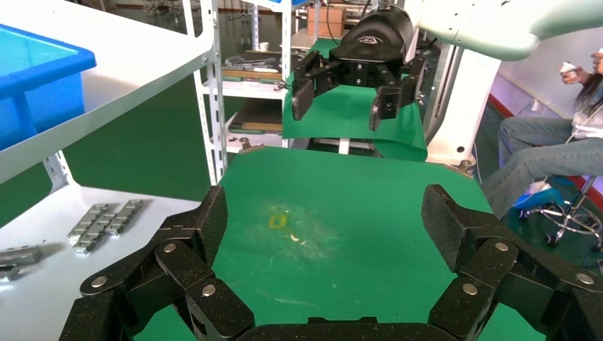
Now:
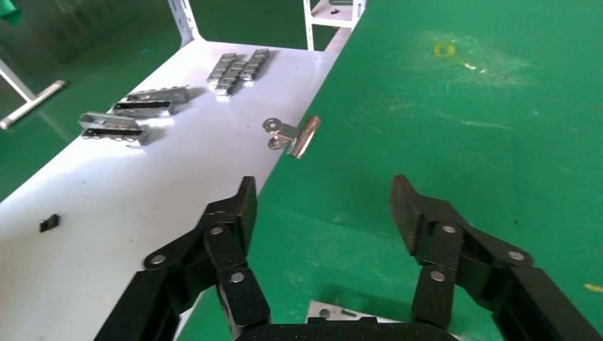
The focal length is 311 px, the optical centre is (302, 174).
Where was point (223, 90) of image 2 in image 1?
[82, 248]
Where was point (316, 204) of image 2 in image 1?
out of view
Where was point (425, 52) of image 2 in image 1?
[261, 224]
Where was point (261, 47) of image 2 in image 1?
[136, 196]
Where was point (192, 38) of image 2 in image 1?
[66, 183]
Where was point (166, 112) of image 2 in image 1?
[5, 278]
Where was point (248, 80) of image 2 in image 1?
[114, 234]
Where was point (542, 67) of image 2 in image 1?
[347, 238]
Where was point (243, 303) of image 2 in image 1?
on the gripper
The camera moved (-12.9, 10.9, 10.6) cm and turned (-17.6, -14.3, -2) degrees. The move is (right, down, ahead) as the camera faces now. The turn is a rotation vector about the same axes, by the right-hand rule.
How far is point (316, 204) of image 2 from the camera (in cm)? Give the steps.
In image 1: out of view, so can't triangulate
Estimated depth: about 34.1 cm
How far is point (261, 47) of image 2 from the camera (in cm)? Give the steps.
In image 1: (136, 196)
Lens distortion: small
With the camera's turn undone = (136, 196) rotated by (17.6, 14.3, 2) degrees = (224, 97)
Disparity in y = 97 - 47 = 50 px
Pixels from centre = 97 - 174 = -77 px
Depth = (focal length * move down - pixels from centre * move ahead) / disparity = (311 * 10.9 - (-77) * 10.6) / 50 = (3389.9 - (-816.2)) / 50 = 4206.1 / 50 = 84.1 cm
